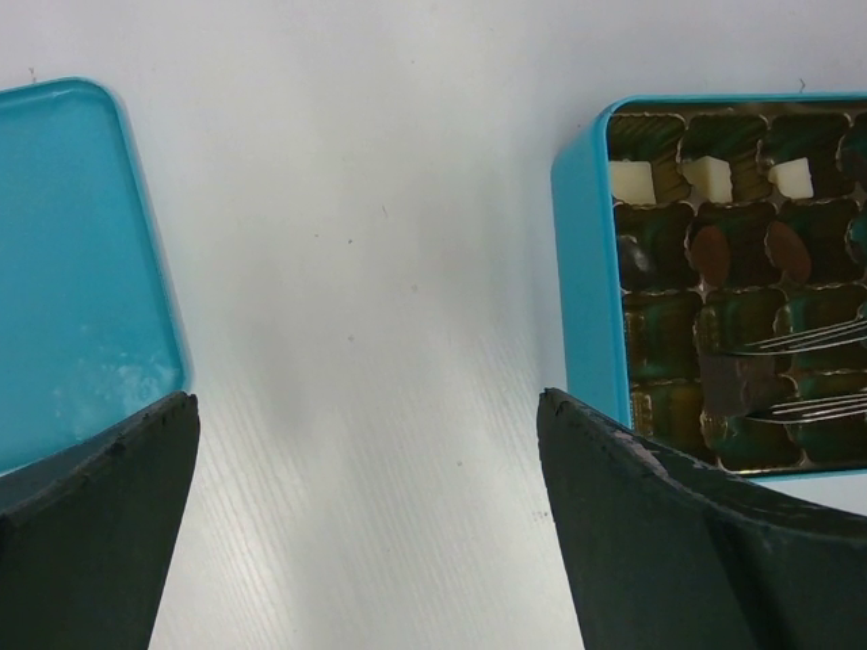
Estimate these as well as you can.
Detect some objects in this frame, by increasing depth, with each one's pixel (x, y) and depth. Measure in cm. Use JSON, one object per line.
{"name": "white cube", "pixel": [793, 179], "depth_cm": 29.7}
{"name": "brown oval chocolate", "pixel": [785, 248], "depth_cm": 29.9}
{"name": "brown oval chocolate", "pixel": [709, 251], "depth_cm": 30.1}
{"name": "white cube", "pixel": [710, 176], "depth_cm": 30.3}
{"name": "white cube", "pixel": [631, 182], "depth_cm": 30.3}

